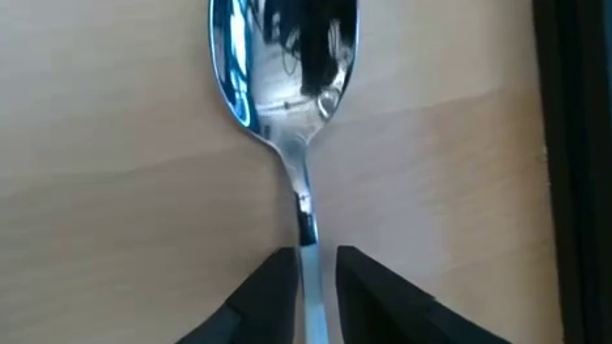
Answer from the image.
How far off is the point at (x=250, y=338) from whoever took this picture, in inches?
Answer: It's roughly 2.3 in from the lens.
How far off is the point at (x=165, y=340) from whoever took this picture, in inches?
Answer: It's roughly 3.9 in from the lens.
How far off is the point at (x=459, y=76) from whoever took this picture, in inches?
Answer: It's roughly 4.7 in from the lens.
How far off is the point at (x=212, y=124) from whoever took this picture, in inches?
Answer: It's roughly 4.0 in from the lens.
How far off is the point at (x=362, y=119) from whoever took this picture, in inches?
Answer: It's roughly 4.4 in from the lens.
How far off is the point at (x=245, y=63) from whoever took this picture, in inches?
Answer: It's roughly 3.8 in from the lens.
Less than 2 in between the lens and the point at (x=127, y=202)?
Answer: No.
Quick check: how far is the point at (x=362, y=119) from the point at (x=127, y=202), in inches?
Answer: Roughly 2.4 in in a straight line.
